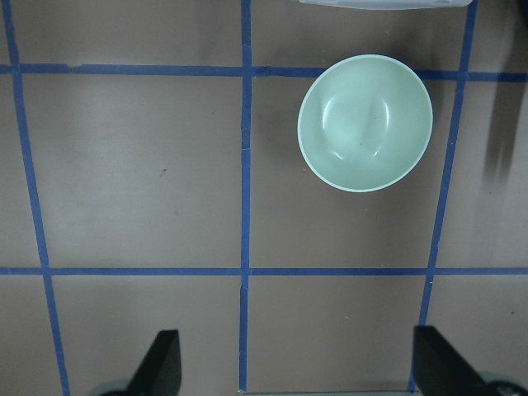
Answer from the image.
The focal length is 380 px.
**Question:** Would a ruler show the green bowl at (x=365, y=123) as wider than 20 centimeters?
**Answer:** no

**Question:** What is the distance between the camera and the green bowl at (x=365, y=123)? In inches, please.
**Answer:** approx. 17.0 inches

